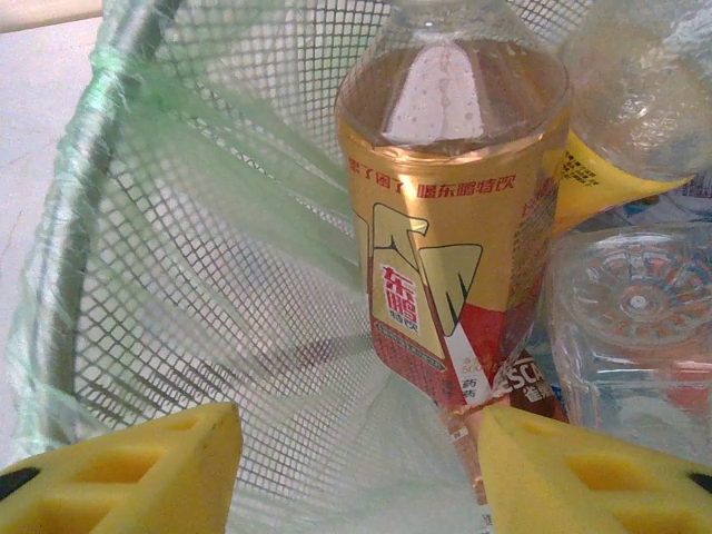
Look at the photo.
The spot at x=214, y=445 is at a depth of 0.079 m.
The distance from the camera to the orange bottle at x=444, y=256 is 0.121 m.
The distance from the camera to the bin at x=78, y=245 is 0.102 m.
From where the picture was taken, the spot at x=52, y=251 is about 0.099 m away.
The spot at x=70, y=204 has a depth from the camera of 0.097 m.
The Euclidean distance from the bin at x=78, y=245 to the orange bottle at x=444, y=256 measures 0.092 m.
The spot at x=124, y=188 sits 0.104 m from the camera.
